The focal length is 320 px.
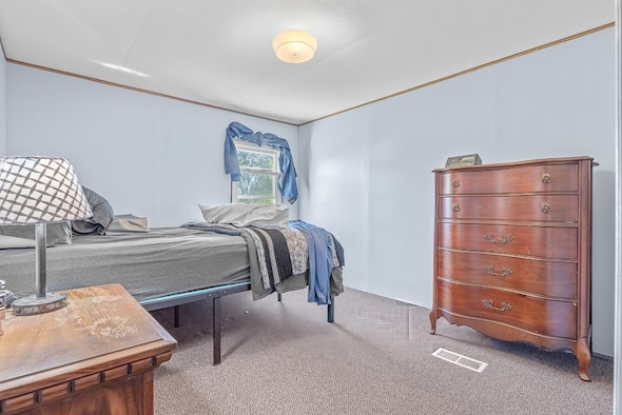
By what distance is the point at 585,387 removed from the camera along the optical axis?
1834 millimetres

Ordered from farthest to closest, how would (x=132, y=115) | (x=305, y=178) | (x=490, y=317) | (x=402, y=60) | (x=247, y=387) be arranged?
(x=305, y=178) → (x=132, y=115) → (x=402, y=60) → (x=490, y=317) → (x=247, y=387)

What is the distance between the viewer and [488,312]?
7.37 ft

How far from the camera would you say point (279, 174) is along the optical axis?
179 inches

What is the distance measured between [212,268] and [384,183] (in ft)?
7.29

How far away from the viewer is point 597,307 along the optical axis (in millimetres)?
2241

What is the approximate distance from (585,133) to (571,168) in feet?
1.97

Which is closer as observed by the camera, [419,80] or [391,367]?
[391,367]

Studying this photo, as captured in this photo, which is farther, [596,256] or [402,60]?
[402,60]

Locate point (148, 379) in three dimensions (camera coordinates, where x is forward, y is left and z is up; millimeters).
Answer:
(715, 371, -391)

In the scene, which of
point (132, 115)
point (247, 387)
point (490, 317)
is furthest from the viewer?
point (132, 115)

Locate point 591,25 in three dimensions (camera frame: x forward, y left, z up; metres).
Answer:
(2.23, -1.87, 1.21)

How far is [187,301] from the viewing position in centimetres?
196

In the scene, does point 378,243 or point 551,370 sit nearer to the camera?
point 551,370

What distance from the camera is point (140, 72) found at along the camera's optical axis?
286 centimetres

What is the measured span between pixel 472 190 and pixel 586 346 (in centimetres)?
112

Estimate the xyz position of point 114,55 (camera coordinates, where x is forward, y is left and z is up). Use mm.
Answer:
(2541, 1572, 1215)

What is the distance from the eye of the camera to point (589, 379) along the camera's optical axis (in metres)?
1.90

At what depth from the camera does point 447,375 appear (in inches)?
75.5

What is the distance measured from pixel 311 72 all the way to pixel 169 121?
1.69 metres

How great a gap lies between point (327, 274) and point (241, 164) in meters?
2.21

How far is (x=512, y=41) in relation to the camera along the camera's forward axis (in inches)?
95.4

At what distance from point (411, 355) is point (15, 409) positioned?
6.95 feet
